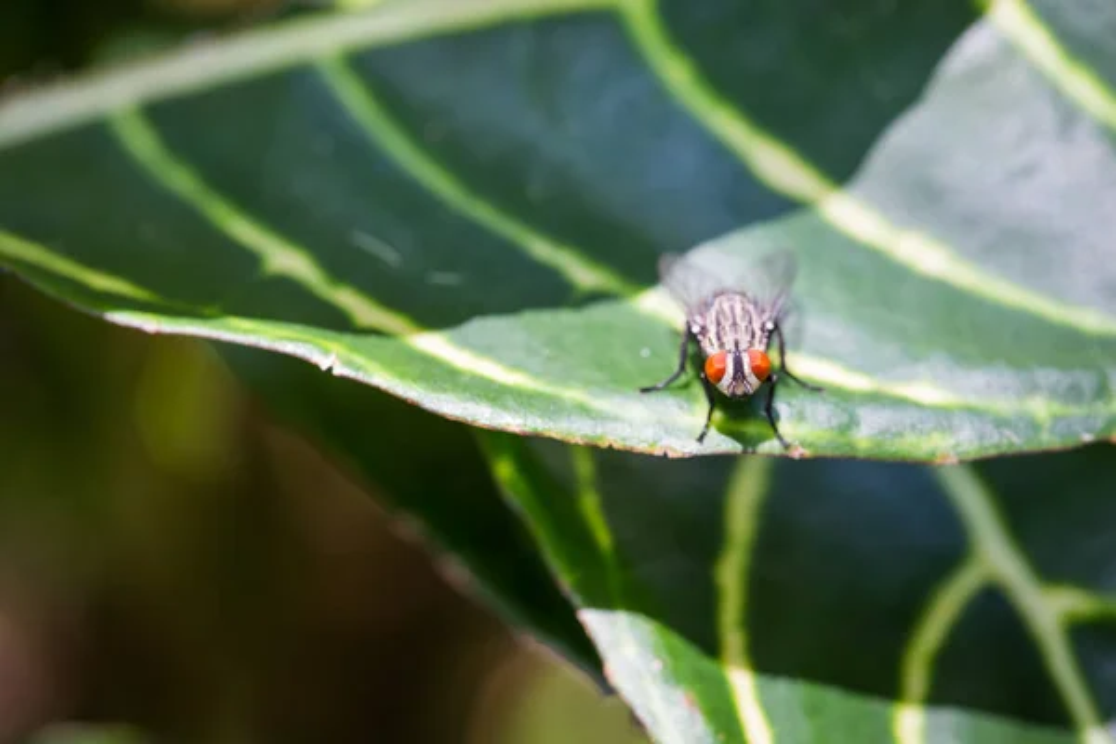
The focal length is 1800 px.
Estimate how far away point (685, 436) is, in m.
0.084
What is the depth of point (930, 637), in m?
0.096
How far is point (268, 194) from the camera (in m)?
0.097
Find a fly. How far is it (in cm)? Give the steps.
Location: (733, 328)
Edges: (722, 270), (785, 447)
Span in the image = √((785 − 722)² + (447 − 270)²) = 188 px
Real span ≈ 1.0 cm
Depth = focal length × real span / span in the image = 1800 × 1.0 / 188 = 9.6 cm
